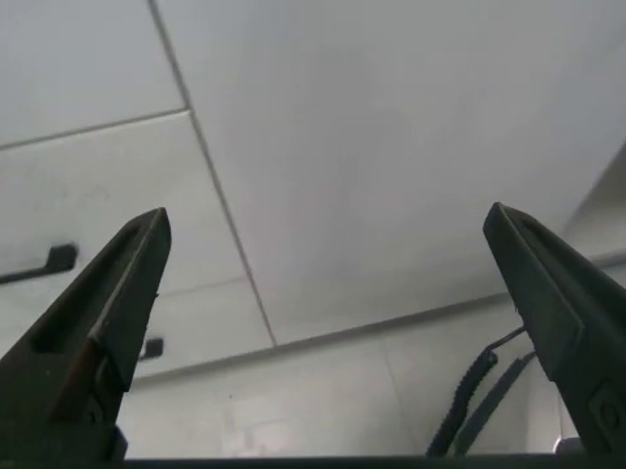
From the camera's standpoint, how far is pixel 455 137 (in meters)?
0.375

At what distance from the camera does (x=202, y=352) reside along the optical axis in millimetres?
608

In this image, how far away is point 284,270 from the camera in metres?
0.479

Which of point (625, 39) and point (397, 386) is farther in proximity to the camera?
point (397, 386)

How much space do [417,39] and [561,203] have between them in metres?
0.344

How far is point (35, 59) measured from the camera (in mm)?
233

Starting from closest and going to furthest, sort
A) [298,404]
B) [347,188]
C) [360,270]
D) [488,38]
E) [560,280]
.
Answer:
[560,280] → [488,38] → [347,188] → [360,270] → [298,404]

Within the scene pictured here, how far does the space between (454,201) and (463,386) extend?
394mm

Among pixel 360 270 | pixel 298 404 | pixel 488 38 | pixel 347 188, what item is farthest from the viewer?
pixel 298 404

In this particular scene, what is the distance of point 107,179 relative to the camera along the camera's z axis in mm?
312

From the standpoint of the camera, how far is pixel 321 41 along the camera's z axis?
0.885 ft

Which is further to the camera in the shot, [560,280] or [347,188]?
[347,188]

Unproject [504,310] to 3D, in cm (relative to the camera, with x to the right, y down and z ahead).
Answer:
(34.6, 14.0, 78.8)

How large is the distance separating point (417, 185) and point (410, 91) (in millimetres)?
116

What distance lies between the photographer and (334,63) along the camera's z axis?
28.5 cm

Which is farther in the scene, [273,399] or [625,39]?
[273,399]

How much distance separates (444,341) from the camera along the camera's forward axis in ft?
2.479

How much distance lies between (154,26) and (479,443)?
698mm

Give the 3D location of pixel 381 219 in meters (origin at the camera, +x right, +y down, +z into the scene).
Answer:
(0.069, -0.015, 0.448)

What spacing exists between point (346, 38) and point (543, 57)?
0.164 meters

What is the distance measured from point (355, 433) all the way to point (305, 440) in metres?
0.079

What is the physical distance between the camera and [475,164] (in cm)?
41.4

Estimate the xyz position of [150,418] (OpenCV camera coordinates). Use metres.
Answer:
(-0.270, 0.305, 0.688)
